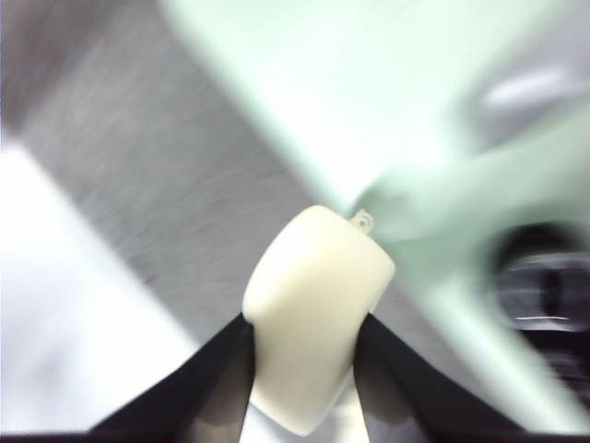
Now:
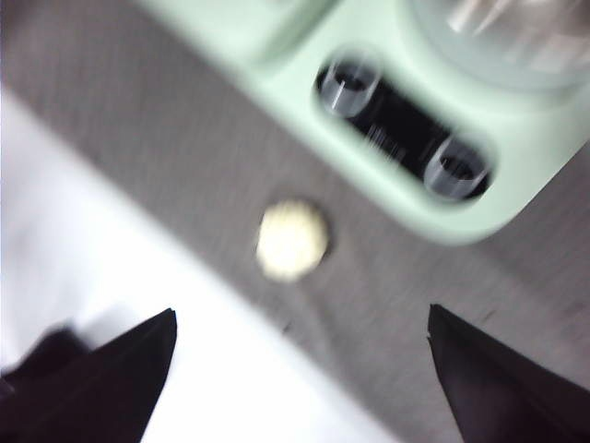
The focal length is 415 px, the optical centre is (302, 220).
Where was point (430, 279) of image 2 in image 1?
out of view
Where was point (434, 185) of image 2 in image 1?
out of view
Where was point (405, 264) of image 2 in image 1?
out of view
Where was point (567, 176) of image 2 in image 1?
out of view
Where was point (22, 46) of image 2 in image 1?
[45, 134]
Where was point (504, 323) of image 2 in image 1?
out of view
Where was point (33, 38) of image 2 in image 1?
[59, 125]
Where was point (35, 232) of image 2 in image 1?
[59, 362]
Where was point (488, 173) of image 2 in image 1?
out of view
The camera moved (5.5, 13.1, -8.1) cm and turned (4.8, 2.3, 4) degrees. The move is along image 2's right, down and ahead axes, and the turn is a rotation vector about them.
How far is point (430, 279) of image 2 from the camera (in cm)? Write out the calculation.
Same point in image 1: out of view, so can't triangulate
Estimated depth: about 32.6 cm
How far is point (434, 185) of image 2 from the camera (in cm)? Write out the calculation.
Same point in image 1: out of view, so can't triangulate
Estimated depth: about 26.5 cm
